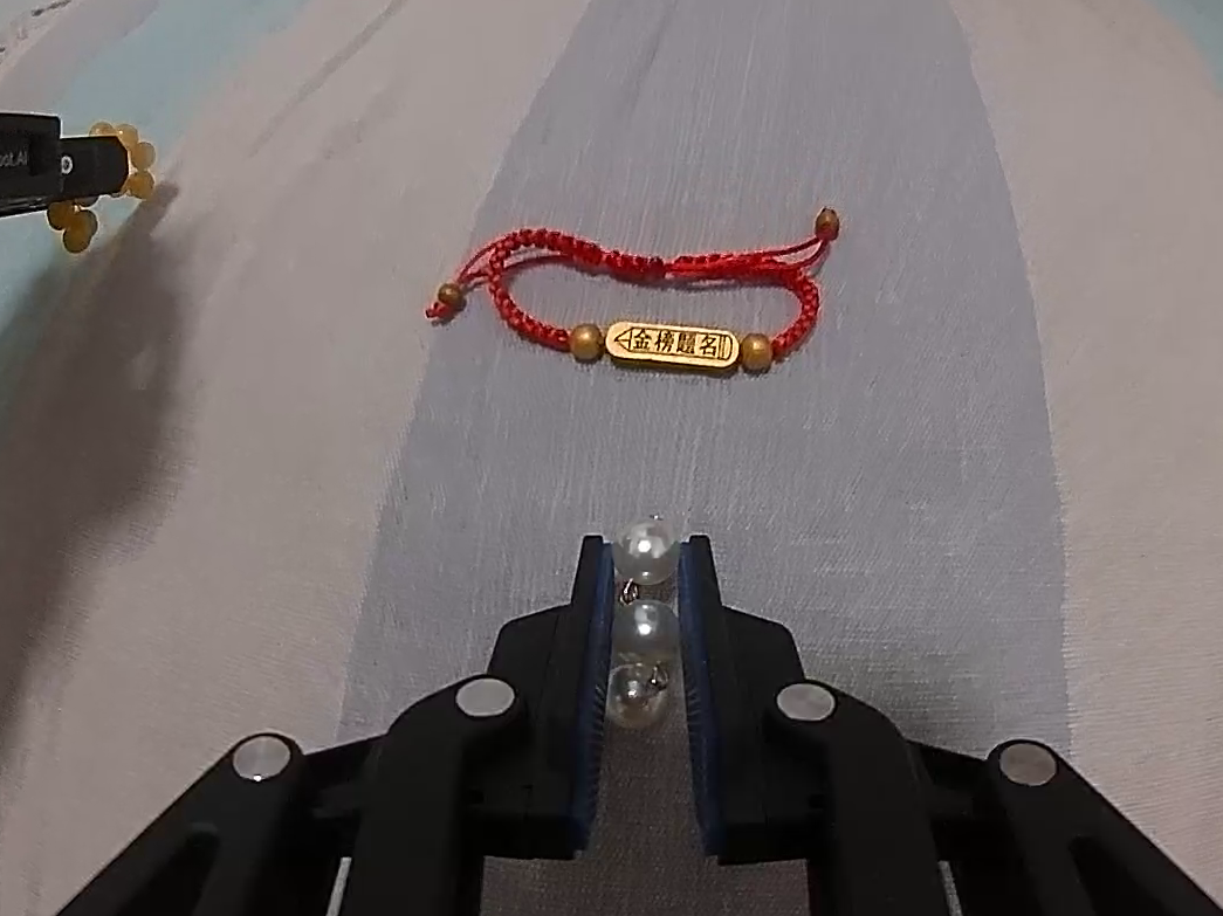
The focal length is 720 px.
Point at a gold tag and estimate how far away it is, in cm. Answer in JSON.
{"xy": [643, 343], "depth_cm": 16.0}
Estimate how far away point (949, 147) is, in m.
0.203
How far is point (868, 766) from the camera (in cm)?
6.2
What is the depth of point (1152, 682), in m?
0.118
